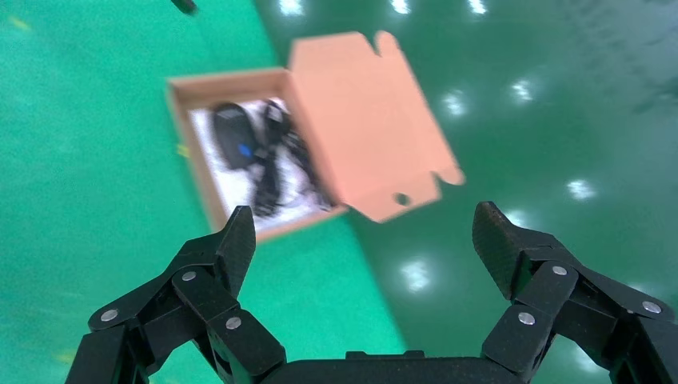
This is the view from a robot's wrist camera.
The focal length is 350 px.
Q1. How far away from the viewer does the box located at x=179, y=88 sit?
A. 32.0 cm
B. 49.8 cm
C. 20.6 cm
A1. B.

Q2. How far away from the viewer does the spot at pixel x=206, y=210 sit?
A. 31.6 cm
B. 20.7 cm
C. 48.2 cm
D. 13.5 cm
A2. C.

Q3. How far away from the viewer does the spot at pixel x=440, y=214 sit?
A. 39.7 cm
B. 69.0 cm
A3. B.

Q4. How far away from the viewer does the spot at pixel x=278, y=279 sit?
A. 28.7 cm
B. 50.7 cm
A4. B.

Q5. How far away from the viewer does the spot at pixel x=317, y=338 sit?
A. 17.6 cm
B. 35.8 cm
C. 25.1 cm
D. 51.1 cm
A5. D.

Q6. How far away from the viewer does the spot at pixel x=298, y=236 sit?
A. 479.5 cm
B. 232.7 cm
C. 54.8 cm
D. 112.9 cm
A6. C.

